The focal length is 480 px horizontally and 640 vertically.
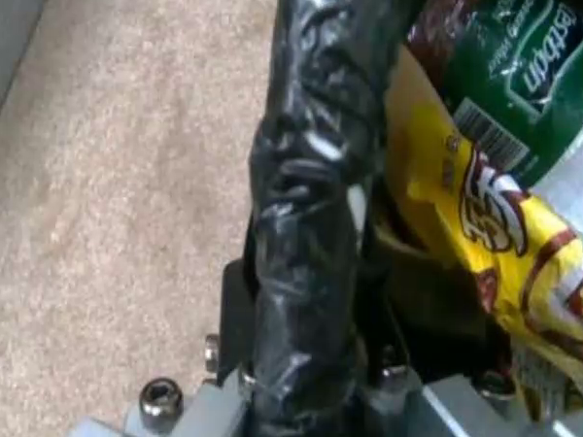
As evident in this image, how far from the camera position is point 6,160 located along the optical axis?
0.418 meters

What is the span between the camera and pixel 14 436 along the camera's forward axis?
325mm

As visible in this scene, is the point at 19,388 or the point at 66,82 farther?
the point at 66,82

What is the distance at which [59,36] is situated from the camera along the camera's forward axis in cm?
46.5

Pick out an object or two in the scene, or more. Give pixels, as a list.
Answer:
- yellow snack wrapper [541,262]
- green-labelled bottle [541,67]

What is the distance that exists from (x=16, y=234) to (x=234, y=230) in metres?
0.196

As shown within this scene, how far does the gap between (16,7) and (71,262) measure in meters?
0.211

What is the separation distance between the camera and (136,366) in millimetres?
348

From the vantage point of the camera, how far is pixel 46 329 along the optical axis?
1.173 feet

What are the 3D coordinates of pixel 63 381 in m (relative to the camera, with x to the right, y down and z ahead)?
(-0.176, 0.094, 0.342)

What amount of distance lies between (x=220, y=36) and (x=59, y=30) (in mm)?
173

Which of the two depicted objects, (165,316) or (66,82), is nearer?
(165,316)

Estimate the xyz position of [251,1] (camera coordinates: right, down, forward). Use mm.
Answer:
(-39, -154, 457)

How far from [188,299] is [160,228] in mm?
54

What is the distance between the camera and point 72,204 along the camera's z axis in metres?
0.397

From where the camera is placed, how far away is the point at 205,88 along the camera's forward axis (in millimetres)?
428

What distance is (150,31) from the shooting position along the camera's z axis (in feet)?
1.492
